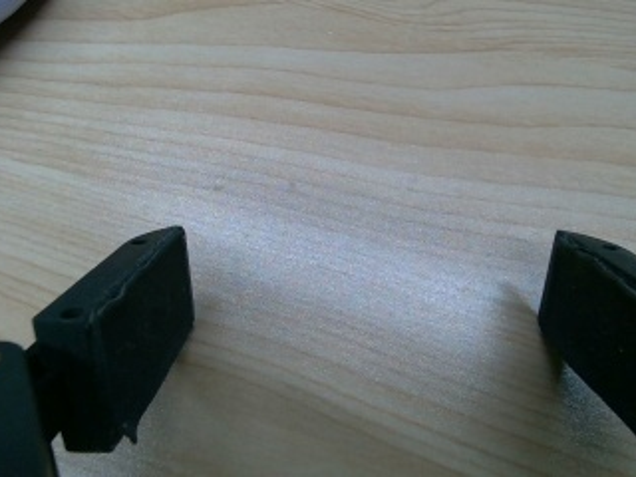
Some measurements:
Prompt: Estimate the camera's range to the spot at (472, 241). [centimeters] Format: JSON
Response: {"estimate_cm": 10.9}

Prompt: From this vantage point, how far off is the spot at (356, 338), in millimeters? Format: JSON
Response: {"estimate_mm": 98}

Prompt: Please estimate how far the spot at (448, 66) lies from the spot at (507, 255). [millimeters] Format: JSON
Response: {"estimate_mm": 67}

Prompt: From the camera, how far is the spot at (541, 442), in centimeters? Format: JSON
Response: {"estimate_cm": 8.8}

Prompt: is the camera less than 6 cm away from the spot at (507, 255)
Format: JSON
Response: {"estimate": false}

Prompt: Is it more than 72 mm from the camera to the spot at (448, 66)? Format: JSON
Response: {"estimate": true}

